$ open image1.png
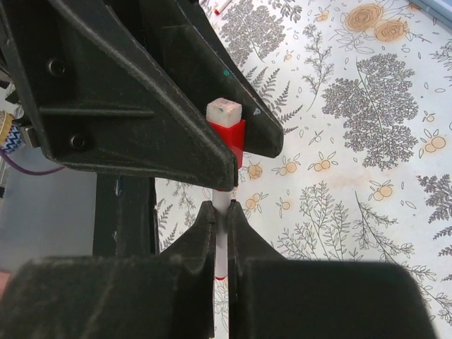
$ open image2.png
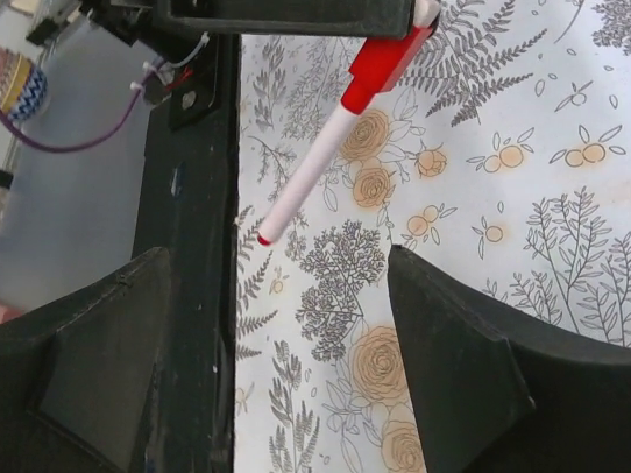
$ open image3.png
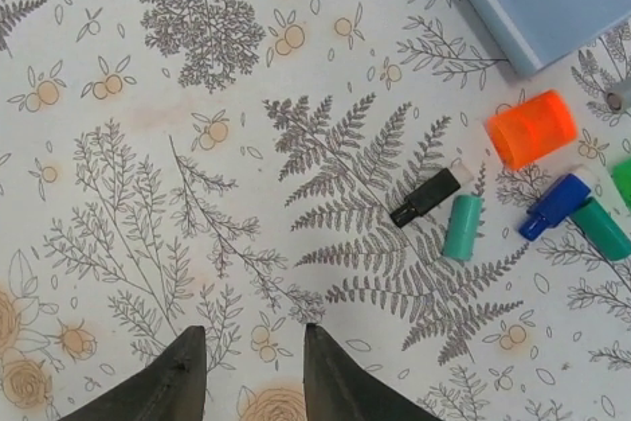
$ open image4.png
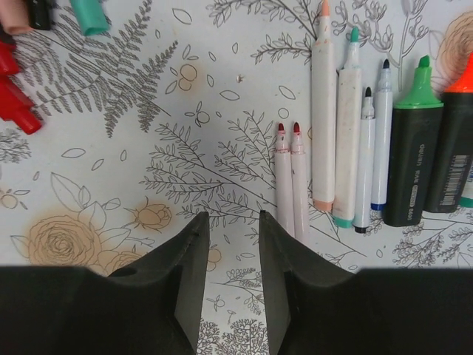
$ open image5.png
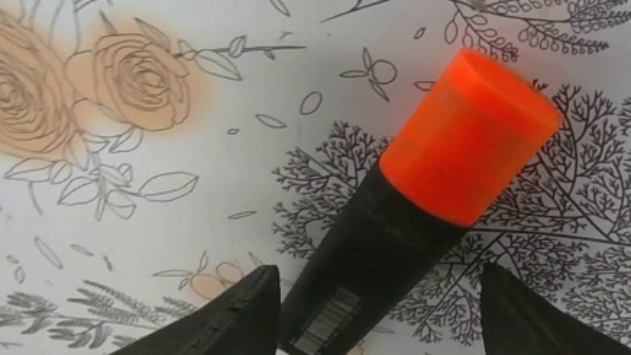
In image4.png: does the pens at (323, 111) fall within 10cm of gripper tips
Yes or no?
yes
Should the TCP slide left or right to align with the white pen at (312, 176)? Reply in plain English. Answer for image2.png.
With respect to the fingers, the white pen at (312, 176) is located on the right.
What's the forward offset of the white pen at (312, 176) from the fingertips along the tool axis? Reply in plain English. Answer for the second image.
Looking down the gripper's axis, the fingertips are behind the white pen at (312, 176) by 3.1cm.
